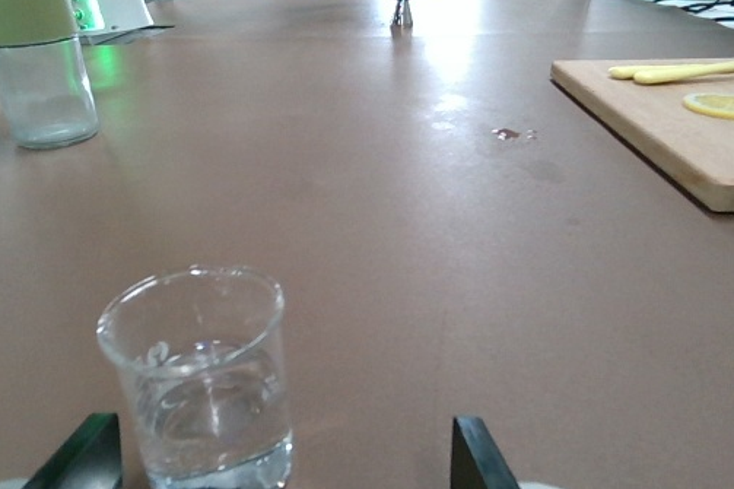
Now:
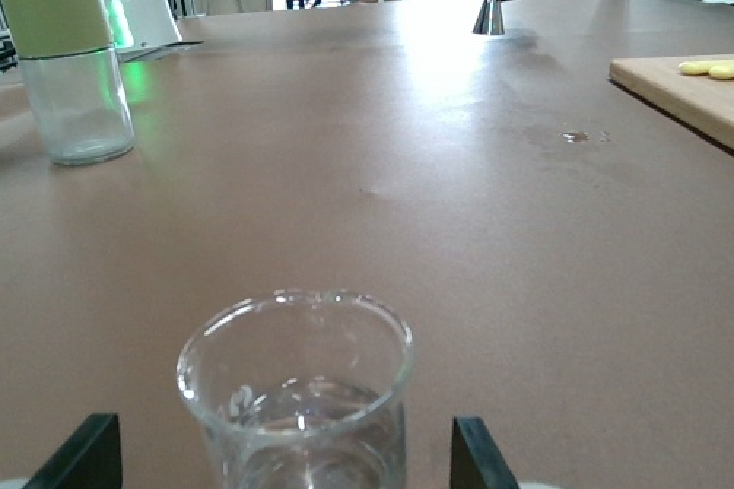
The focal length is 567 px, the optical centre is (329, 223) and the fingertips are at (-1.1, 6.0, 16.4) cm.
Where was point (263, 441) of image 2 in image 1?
[171, 382]
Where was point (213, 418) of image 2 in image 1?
[131, 365]
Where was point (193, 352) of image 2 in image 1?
[112, 313]
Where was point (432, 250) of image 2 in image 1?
[365, 239]
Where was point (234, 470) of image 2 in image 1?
[148, 408]
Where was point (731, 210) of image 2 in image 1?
[629, 210]
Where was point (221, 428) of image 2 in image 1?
[136, 373]
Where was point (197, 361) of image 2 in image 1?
[116, 320]
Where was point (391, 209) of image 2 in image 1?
[328, 198]
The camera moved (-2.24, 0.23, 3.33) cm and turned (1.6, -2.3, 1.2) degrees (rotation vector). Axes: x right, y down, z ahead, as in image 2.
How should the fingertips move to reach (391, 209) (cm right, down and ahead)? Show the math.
Same point in image 1: (328, 198)
Lens distortion: small
Without the rotation = (328, 198) rotated by (-1.6, 2.3, -1.2) degrees = (350, 214)
Disparity in x = 350 - 391 = -41 px
Pixels from centre = 350 - 329 = 21 px
Depth = (focal length * move right - pixels from centre * move ahead) / disparity = (567 * (-2.24) - 21 * 3.33) / (-41) = (-1270.08 - 69.93) / (-41) = -1340.01 / (-41) = 32.7 cm
Right of the camera = (x - centre x) * depth / focal length = (391 - 329) * 32.7 / 567 = 3.6 cm
Down from the camera = (y - centre y) * depth / focal length = (209 - 223) * 32.7 / 567 = -0.8 cm
Offset = (right, down, depth) - fingertips = (3.6, -0.8, 32.7) - (-1.1, 6.0, 16.4) = (4.7, -6.8, 16.3) cm
Between the fingers? no
